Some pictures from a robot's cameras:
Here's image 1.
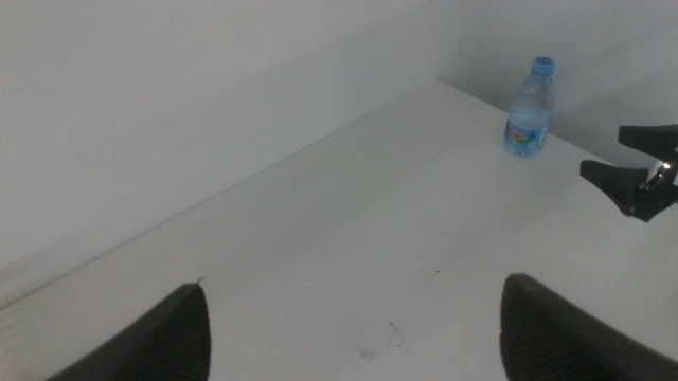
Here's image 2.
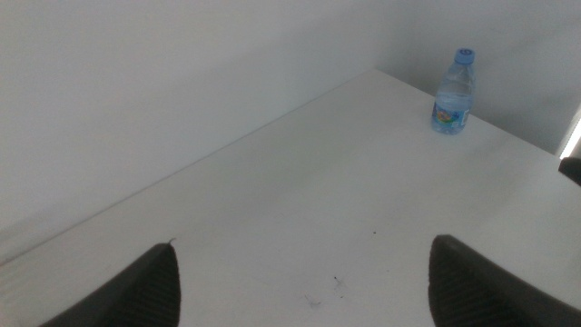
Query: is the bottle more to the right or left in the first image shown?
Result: right
